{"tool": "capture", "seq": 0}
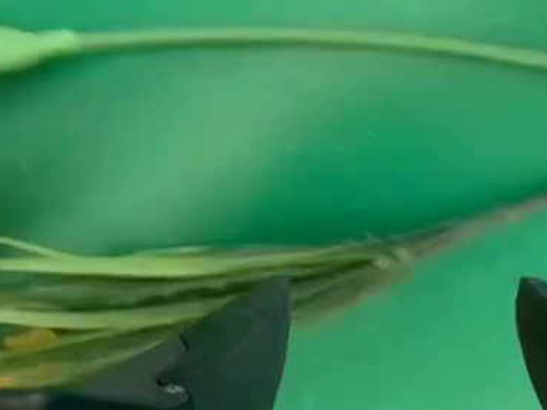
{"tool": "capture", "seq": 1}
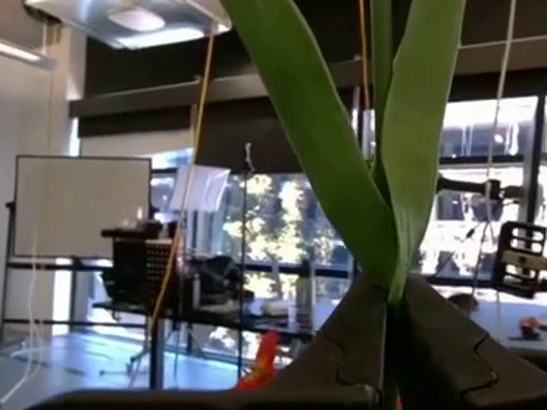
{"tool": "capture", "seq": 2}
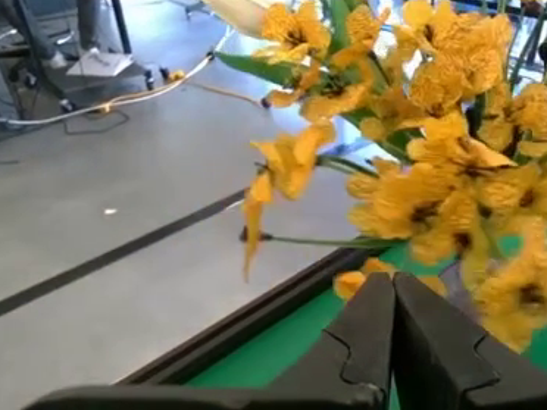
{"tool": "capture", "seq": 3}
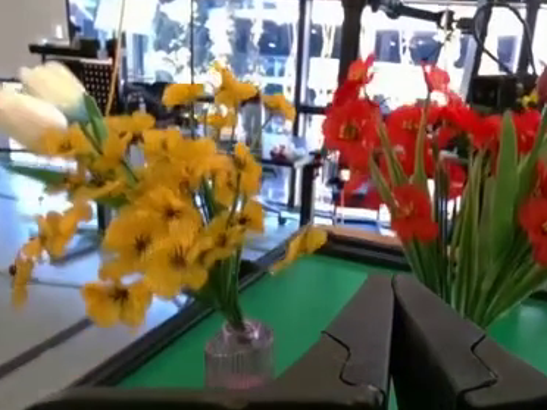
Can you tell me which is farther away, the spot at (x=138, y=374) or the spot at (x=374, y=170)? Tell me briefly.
My answer is the spot at (x=138, y=374).

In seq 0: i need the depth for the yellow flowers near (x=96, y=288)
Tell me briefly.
6 inches, roughly.

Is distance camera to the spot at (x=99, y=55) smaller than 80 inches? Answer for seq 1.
No.

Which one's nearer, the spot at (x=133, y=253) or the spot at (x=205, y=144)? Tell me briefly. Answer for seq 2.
The spot at (x=133, y=253) is the nearer one.

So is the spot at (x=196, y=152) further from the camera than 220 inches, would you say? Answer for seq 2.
No.

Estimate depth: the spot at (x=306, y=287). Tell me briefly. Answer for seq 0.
6 inches from the camera.

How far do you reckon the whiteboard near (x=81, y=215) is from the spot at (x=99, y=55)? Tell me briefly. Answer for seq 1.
Just about 63 inches.

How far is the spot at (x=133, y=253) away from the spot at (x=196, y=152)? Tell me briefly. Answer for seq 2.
32 inches or so.

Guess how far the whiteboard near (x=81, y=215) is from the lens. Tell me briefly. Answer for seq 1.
Depth: 162 inches.

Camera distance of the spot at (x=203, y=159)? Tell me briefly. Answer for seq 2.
It's 99 inches away.

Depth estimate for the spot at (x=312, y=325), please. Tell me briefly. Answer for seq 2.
Approximately 15 inches.

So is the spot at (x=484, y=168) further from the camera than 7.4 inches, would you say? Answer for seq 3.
Yes.

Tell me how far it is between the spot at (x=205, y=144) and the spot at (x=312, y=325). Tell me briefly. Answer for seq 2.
Close to 92 inches.

